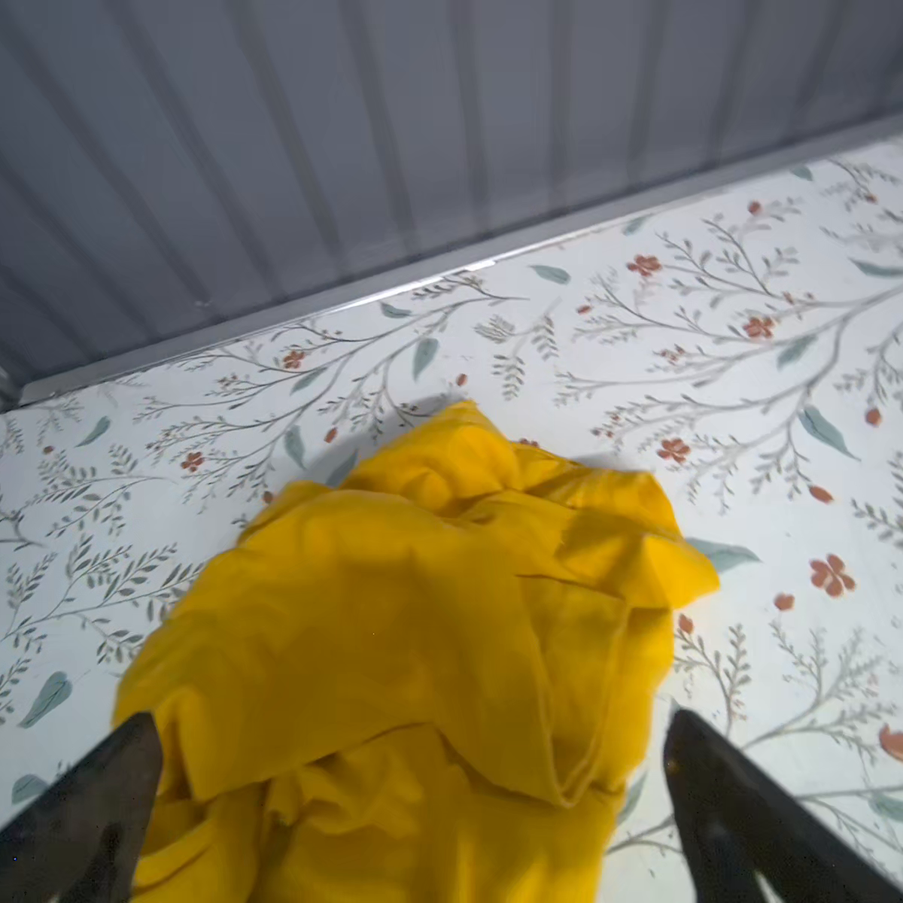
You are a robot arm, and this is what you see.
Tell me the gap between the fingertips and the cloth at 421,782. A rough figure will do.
The fingertips are 9 cm from the cloth at 421,782.
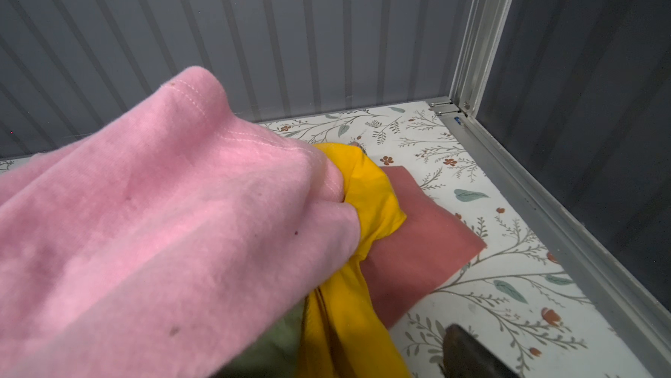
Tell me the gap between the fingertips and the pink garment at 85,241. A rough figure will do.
The fingertips are 10 cm from the pink garment at 85,241.
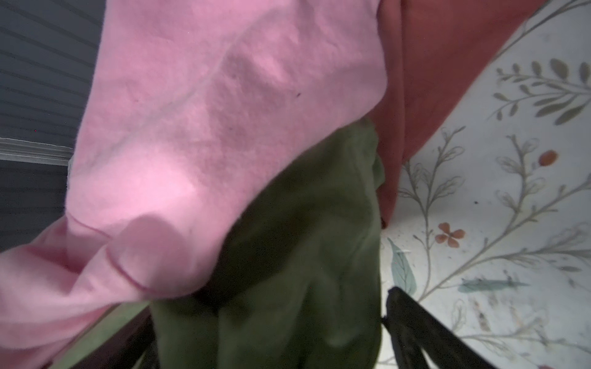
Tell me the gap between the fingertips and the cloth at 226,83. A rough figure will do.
The fingertips are 9 cm from the cloth at 226,83.
